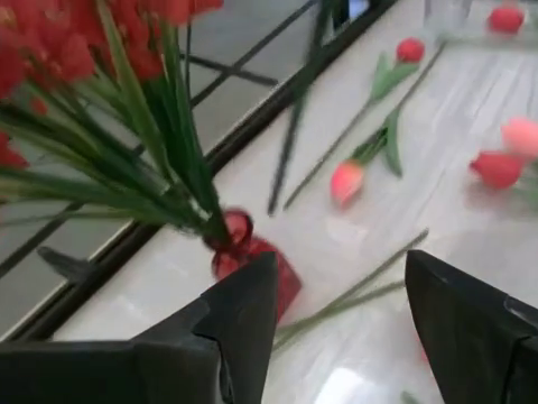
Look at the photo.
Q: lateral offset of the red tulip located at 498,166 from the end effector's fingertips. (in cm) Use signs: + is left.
-17.0
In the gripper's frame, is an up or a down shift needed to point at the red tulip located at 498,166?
down
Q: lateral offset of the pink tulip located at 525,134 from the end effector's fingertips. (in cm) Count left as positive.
-20.9
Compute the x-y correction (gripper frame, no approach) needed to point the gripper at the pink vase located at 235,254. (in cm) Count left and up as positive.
[+6.1, -6.2]
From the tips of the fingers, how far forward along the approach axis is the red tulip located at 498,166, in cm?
24.1
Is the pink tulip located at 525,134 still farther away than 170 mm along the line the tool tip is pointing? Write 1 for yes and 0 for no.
1
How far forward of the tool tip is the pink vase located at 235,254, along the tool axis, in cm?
12.8
